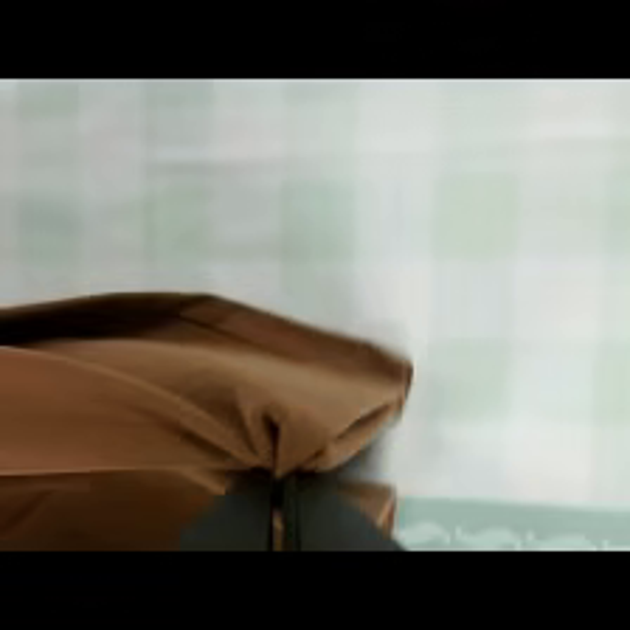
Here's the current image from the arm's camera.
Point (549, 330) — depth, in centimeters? Depth: 31.8 cm.
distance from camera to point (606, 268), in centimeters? Roughly 31.0 cm from the viewpoint.
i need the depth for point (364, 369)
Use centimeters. 33.3 cm, roughly.
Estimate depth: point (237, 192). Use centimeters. 35.0 cm or so.
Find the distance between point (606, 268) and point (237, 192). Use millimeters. Approximately 189 mm.
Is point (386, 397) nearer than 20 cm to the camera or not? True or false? false
